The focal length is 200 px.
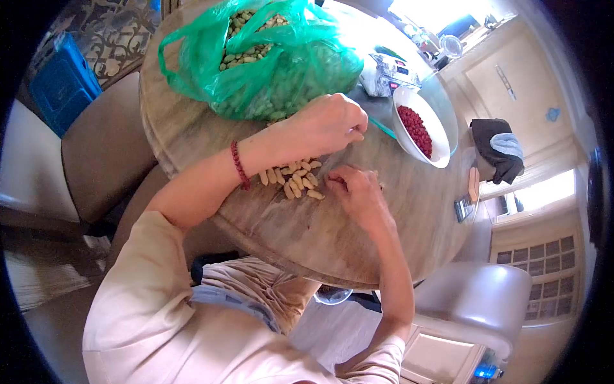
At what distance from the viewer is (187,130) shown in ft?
0.864

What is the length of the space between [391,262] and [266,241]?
192 millimetres

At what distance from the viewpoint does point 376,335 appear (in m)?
0.286

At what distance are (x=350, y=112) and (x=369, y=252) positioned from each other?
9.72 inches

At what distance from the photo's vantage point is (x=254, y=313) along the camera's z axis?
32.2 cm

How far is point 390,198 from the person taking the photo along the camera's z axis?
1.284 feet

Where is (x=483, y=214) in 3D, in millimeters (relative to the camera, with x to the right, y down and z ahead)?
(2472, 293, 1919)

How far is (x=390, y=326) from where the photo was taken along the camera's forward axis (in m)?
0.284

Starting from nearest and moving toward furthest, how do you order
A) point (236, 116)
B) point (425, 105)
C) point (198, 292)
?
point (236, 116) → point (198, 292) → point (425, 105)

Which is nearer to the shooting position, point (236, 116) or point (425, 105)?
point (236, 116)

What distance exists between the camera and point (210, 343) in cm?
12.2

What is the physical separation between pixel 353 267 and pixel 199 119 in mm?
364

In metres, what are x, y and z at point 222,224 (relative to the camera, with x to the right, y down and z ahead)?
(-0.130, 0.050, 0.281)

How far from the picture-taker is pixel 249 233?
27.5 cm

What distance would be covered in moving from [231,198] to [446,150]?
483mm

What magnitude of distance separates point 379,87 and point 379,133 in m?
0.112

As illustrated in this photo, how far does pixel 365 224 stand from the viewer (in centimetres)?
27.0

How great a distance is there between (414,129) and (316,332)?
45.24 inches

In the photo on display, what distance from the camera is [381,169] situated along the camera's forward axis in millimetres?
402

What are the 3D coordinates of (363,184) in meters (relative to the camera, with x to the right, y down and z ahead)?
(0.079, -0.010, 0.268)

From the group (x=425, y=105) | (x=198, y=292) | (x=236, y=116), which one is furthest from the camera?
(x=425, y=105)
